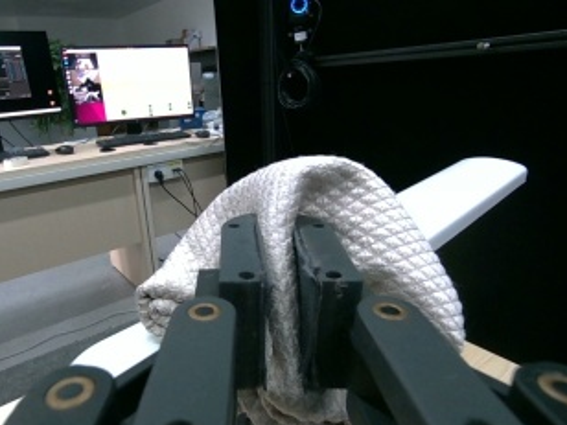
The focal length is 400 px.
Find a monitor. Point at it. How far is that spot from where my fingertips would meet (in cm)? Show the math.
Where the fingertips would meet: at (274, 247), depth: about 11.4 cm
Monitor: at (127, 83), depth: about 191.9 cm
Ahead = object depth - fingertip depth = 191.9 - 11.4 = 180.5 cm
Right of the fingertips: about -55.1 cm
Down from the fingertips: about -67.2 cm
Total distance = sqrt(ahead^2 + right^2 + down^2) = sqrt(180.5^2 + (-55.1)^2 + (-67.2)^2) = 200.3 cm
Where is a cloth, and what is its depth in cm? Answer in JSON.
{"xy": [323, 188], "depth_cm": 11.1}
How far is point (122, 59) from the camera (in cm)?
187.5
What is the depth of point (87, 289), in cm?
210.2
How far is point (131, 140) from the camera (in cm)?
186.0
